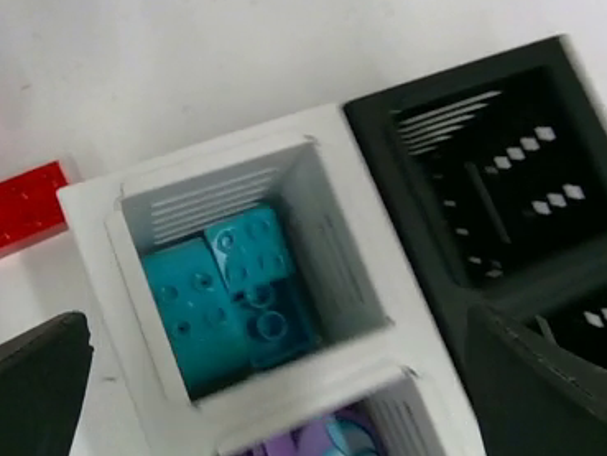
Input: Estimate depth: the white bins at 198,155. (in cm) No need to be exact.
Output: 23
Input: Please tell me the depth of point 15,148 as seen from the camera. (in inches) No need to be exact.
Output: 14
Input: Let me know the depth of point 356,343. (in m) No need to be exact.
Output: 0.23
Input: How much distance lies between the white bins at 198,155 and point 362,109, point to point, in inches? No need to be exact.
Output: 3
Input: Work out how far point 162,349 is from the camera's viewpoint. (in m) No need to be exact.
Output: 0.21
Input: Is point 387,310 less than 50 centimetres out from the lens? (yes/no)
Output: Yes
